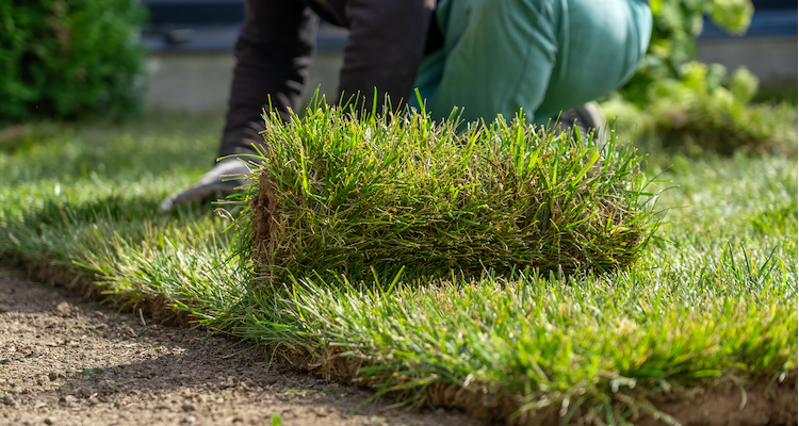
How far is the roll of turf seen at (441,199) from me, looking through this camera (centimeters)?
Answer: roughly 101.1cm
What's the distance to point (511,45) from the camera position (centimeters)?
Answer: roughly 121.7cm
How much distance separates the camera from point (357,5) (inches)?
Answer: roughly 46.6in
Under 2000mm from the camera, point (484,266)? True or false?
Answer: true
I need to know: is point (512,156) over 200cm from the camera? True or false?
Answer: false
